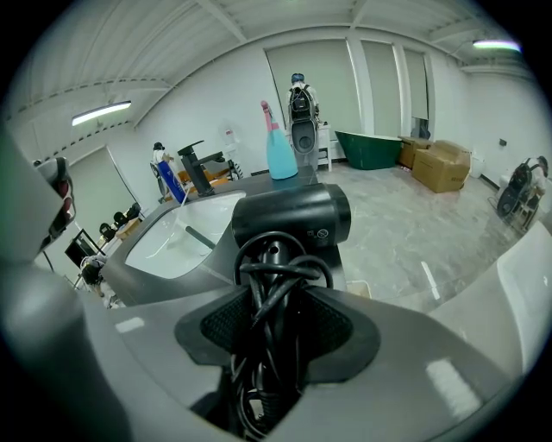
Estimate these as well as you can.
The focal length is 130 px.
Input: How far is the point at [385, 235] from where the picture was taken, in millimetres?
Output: Its depth is about 951 millimetres.
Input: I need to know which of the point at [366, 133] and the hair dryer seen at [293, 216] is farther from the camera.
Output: I'd go with the point at [366, 133].
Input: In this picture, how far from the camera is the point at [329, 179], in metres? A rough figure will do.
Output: About 2.01 metres from the camera.
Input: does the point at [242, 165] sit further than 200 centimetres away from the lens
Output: yes
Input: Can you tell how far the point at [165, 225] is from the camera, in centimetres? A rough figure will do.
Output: 45 centimetres from the camera.
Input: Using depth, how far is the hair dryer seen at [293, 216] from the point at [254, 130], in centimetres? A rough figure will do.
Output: 304 centimetres
